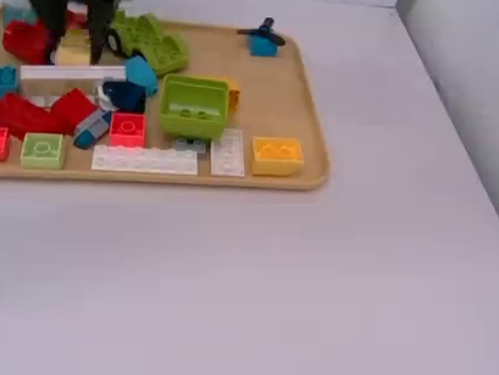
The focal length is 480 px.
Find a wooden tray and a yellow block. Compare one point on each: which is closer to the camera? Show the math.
Wooden tray: pixel (277, 103), depth: about 54.4 cm
Yellow block: pixel (277, 155), depth: about 46.3 cm
Depths: 46.3 < 54.4
Answer: yellow block
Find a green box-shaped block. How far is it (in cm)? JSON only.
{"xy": [43, 152], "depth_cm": 41.7}
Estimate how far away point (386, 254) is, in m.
0.44
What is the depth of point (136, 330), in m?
0.36
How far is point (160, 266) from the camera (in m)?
0.40
